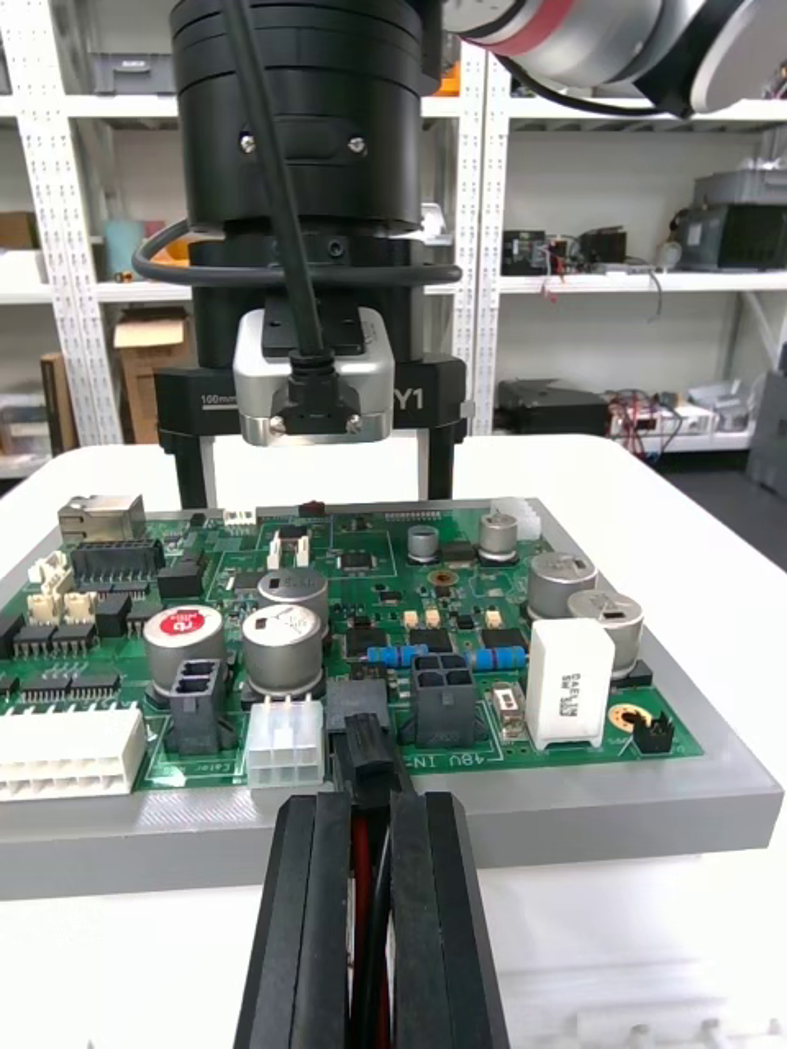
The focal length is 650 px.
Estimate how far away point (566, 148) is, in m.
2.493
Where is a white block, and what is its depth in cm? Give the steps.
Location: (568, 671)
Endpoints: (565, 743), (573, 619)
Size in the image = sqrt((573 - 565)^2 + (743 - 619)^2) = 124 px
Actual size ≈ 2.6 cm
Depth = focal length * actual size / size in the image = 650 * 2.6 / 124 = 13.6 cm
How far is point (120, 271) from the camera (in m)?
2.260
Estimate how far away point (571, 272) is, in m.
2.418
